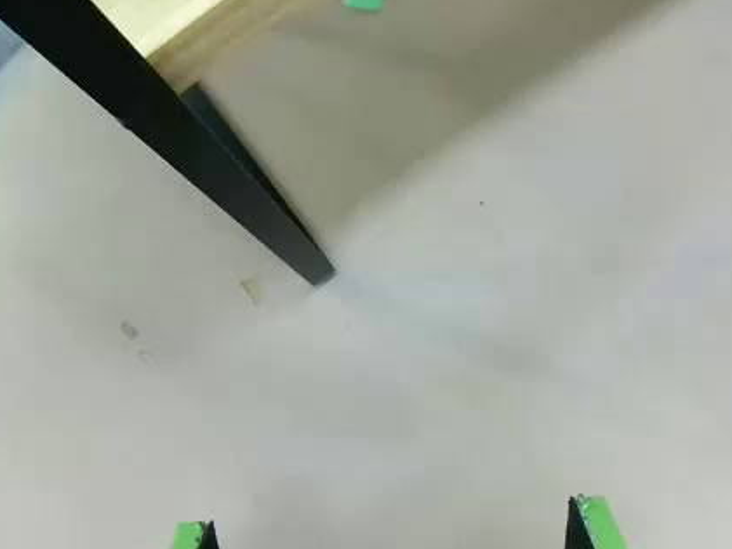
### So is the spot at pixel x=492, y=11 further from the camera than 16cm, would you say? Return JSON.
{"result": true}

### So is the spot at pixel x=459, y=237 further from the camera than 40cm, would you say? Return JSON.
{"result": false}

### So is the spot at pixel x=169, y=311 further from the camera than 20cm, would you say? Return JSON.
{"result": true}

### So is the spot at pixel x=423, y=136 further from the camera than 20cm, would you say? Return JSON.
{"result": true}

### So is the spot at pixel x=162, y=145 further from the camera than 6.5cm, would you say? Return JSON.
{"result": true}

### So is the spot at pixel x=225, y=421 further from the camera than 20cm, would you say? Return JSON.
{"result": true}

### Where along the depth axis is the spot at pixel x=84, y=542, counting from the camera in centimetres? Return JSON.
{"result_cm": 24.6}

